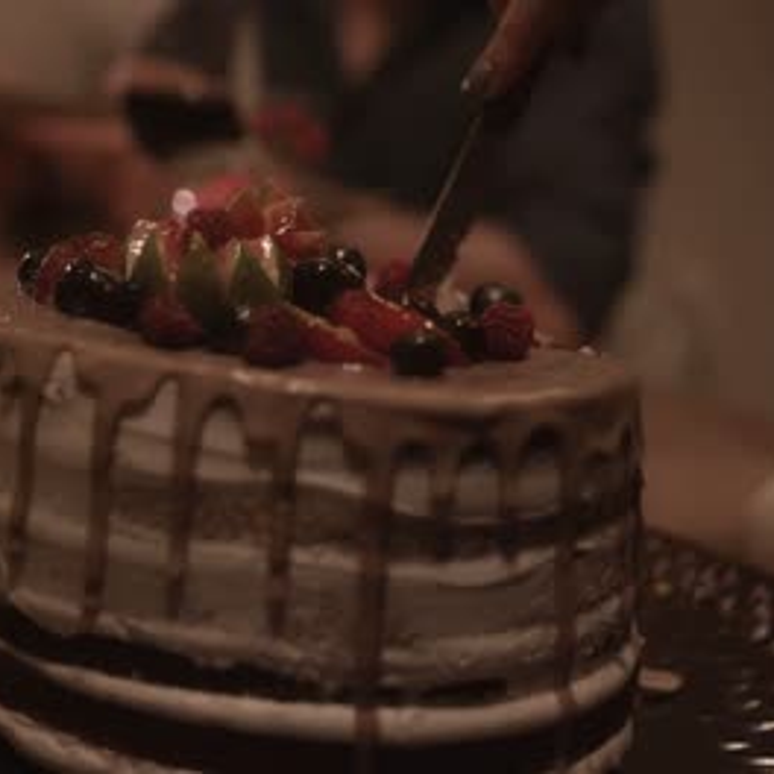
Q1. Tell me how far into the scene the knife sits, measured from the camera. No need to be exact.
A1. approximately 0.67 m

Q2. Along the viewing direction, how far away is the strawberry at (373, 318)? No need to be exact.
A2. approximately 0.58 m

